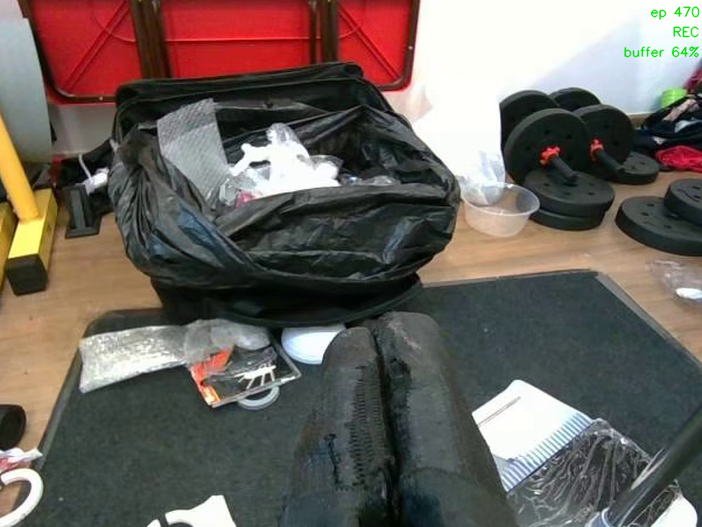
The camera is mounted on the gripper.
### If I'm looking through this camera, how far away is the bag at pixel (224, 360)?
68.0cm.

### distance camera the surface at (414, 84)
127.7cm.

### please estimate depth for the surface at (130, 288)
85.3cm.

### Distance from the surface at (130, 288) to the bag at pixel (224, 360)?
29.5cm.

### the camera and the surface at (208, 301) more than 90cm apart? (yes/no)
No.

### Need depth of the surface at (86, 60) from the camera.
100.9cm.

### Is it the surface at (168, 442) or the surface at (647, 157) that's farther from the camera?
The surface at (647, 157).

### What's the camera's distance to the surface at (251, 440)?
59.2cm.

